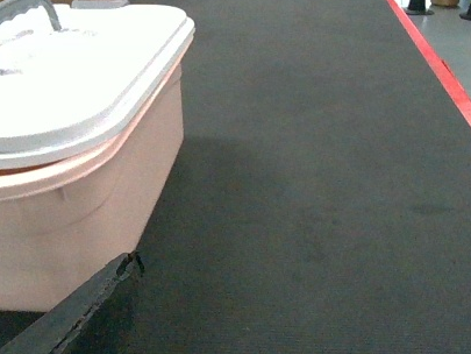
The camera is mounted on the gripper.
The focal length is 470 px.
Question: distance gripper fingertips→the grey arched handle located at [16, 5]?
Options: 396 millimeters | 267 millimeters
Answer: 396 millimeters

